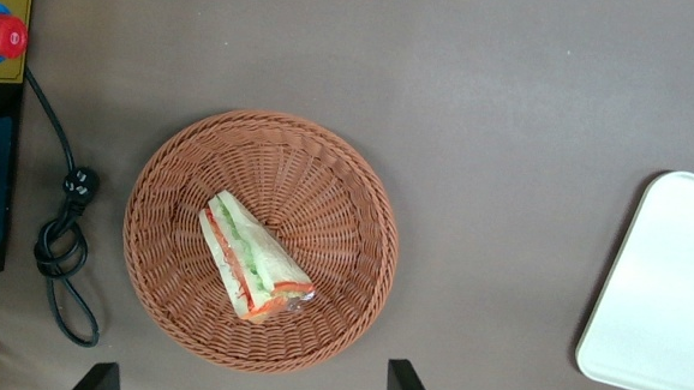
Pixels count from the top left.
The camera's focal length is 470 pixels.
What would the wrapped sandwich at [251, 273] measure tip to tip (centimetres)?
14.4
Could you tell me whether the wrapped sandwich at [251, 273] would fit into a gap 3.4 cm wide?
No.
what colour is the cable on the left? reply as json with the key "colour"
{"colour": "black"}
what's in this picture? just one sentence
a wrapped sandwich sits in a round woven basket on a grey surface, with a coiled black cable on the left and part of a white object on the right.
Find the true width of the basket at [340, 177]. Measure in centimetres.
29.7
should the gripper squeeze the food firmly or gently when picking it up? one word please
gently
